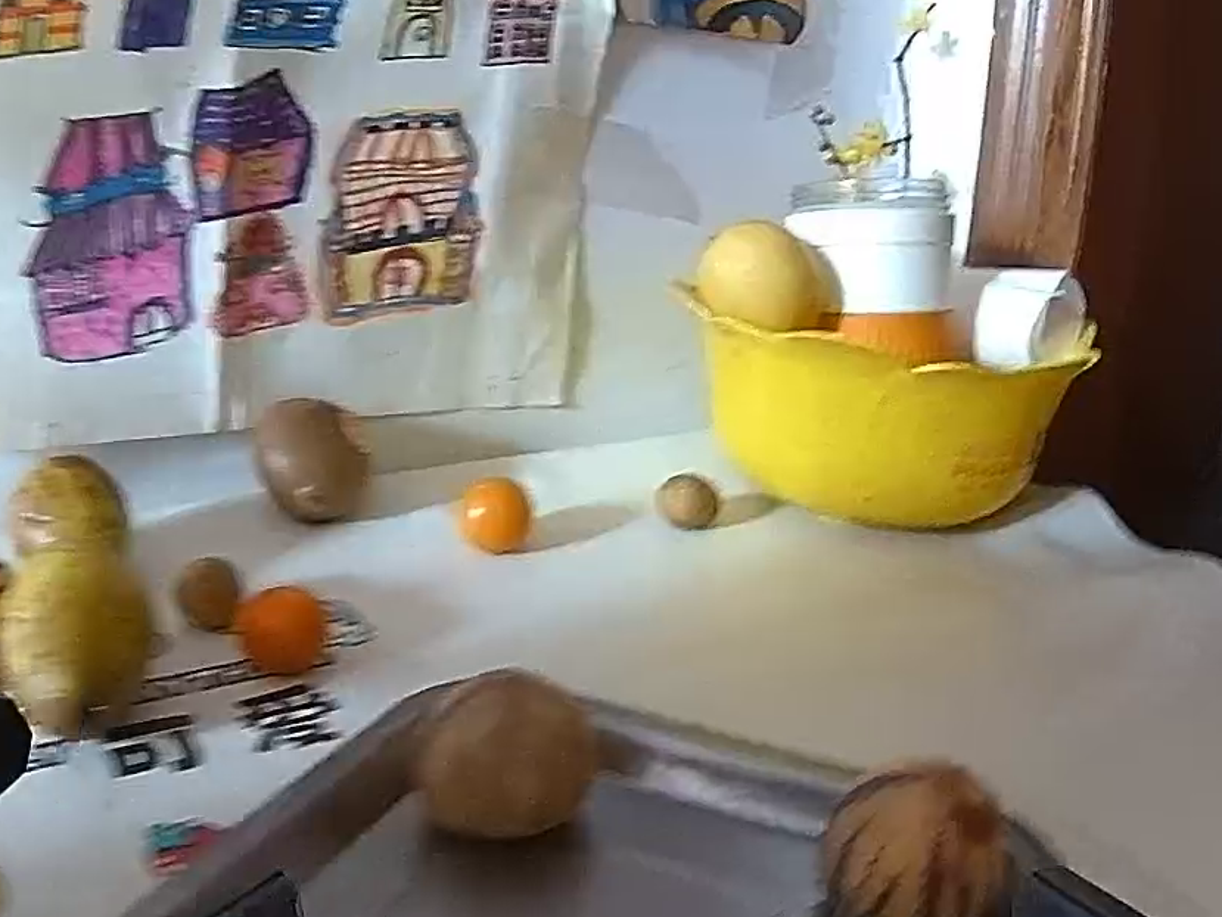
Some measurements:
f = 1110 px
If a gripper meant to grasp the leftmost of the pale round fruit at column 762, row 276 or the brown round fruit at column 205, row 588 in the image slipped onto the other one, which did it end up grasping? the pale round fruit
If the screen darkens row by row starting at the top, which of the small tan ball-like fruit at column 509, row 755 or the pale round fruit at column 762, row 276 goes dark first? the pale round fruit
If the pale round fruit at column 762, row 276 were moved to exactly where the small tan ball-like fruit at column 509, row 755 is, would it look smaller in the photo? no
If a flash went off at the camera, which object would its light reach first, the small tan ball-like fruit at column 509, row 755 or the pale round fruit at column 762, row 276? the small tan ball-like fruit
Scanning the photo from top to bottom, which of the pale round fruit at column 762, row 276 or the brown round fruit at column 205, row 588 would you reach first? the pale round fruit
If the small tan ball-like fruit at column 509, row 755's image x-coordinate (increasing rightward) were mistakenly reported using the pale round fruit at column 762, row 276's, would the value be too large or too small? too large
